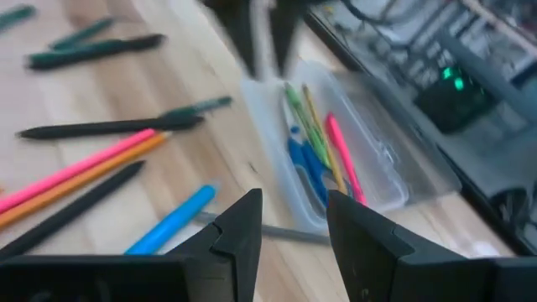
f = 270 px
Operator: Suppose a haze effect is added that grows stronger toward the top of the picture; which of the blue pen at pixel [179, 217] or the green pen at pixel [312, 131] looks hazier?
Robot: the green pen
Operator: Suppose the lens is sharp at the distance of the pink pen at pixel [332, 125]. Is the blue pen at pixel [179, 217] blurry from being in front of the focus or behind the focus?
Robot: in front of the focus
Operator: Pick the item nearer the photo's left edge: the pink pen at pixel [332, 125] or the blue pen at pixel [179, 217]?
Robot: the blue pen
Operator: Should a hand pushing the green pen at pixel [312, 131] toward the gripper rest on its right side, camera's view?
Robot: yes
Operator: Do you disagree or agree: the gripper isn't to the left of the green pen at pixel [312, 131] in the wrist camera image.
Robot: disagree
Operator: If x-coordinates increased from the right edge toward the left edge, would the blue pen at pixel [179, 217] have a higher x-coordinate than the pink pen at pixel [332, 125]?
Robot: yes
